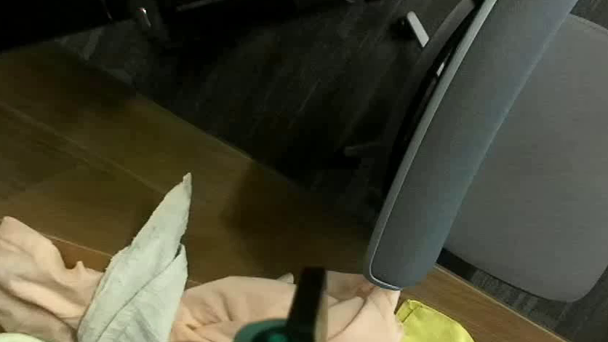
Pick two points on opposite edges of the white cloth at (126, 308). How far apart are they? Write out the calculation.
True span: about 8.4 cm
Edges: (95, 293), (171, 330)
Apparent span = sqrt((171 - 95)^2 + (330 - 293)^2) = 85 px
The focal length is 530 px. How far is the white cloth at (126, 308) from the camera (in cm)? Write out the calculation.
Distance from the camera = focal length * true span / apparent span = 530 * 8.4 / 85 = 52.4 cm
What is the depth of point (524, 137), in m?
1.011
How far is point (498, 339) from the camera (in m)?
0.942
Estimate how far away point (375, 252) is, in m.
0.513
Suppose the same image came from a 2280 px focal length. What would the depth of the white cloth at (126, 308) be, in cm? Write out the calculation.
Distance from the camera = focal length * true span / apparent span = 2280 * 8.4 / 85 = 225.3 cm
